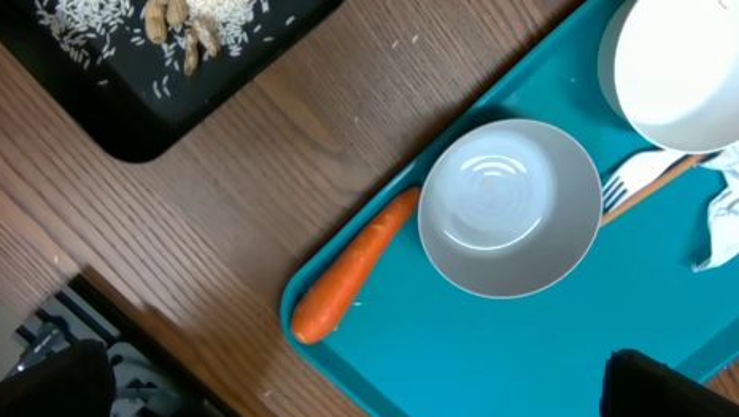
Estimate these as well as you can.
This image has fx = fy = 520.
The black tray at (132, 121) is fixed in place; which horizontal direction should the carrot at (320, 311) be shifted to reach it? left
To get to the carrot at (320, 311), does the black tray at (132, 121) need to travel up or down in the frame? down
